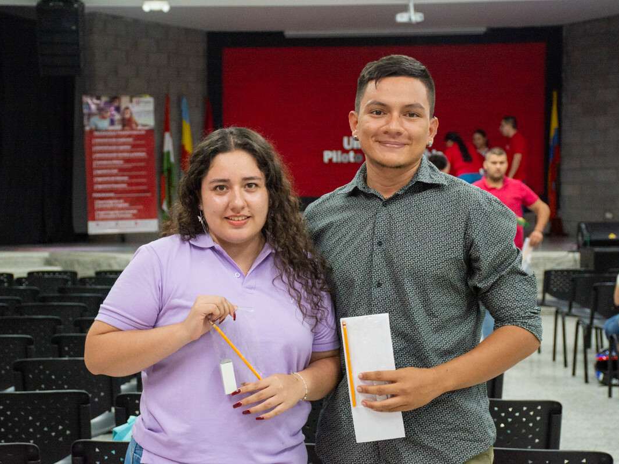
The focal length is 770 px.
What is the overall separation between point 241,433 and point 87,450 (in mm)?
744

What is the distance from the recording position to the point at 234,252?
1.71 m

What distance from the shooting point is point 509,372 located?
645 cm

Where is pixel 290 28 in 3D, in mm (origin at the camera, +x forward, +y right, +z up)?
(13465, -337, 3570)

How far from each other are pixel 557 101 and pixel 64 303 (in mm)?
10601

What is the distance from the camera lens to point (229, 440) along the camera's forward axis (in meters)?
1.60

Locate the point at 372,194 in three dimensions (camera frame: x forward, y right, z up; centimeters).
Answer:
(180, 15, 9)

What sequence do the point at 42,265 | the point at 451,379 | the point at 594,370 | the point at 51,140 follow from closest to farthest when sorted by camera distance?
1. the point at 451,379
2. the point at 594,370
3. the point at 42,265
4. the point at 51,140

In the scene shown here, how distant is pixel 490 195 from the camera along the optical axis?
5.78 feet

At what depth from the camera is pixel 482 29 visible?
13447 mm

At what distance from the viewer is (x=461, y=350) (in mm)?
1712

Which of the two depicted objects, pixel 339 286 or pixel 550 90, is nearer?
pixel 339 286

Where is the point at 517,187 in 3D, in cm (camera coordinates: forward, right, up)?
(581, 157, 34)

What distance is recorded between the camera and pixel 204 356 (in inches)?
63.6

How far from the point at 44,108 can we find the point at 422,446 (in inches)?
491

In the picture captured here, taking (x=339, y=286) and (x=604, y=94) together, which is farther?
(x=604, y=94)

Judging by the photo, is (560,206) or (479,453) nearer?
(479,453)

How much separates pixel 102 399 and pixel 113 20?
10.2m

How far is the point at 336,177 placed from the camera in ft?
46.0

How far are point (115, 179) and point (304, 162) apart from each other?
3684 millimetres

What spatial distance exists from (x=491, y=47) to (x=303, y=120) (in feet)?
11.8

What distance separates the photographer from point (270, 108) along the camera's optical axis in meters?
14.0

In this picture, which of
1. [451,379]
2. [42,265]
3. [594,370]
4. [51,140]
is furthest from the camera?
[51,140]
